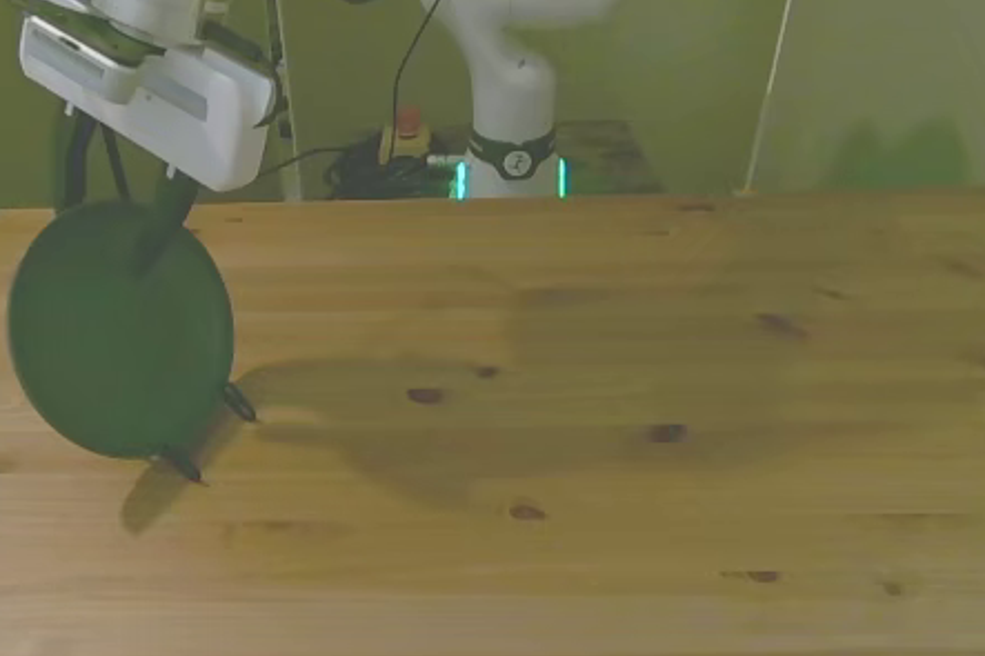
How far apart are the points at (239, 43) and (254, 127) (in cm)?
5.3
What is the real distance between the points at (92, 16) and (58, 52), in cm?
4.6
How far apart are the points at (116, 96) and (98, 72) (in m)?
0.022
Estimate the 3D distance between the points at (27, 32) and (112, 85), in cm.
8.2
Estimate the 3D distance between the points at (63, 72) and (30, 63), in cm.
3.3
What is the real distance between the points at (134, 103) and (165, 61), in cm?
4.0
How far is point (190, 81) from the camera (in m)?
0.546
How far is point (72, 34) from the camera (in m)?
0.589
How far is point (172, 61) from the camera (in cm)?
54.9
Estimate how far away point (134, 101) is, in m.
0.572
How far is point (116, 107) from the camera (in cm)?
58.0
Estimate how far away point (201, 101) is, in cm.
54.9
